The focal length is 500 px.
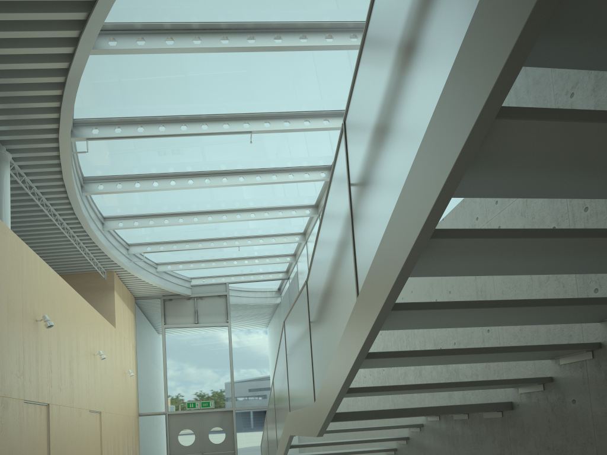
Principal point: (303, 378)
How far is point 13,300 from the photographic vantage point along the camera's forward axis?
6115mm

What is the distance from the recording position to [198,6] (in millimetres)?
5243

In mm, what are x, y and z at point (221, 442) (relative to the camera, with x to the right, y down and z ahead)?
(-2465, 1939, 15227)

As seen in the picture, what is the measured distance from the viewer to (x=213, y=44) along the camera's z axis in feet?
18.3

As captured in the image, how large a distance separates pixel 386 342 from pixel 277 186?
4659mm

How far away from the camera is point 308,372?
13.7ft

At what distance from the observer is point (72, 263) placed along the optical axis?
1143cm

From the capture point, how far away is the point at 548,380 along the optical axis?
3.48m

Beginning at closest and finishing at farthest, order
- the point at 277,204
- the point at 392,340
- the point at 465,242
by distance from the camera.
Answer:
1. the point at 465,242
2. the point at 392,340
3. the point at 277,204

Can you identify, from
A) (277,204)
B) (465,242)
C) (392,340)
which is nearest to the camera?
(465,242)

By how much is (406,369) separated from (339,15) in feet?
13.4

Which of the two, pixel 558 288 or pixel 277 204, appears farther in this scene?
pixel 277 204

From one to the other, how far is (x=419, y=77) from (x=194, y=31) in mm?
4999

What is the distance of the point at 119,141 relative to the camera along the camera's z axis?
7546 millimetres

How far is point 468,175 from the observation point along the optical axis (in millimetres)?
1720

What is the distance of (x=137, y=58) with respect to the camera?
19.3 ft

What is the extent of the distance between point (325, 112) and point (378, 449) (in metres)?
5.00

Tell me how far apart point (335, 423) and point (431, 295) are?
5318mm

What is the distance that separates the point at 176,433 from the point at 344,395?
12710 mm

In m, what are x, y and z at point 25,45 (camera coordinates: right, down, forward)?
(-2.68, -3.20, 4.85)

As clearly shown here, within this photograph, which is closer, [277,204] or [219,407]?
[277,204]

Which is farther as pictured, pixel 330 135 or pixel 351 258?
pixel 330 135

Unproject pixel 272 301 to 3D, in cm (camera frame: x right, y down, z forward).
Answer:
(-98, -242, 1586)
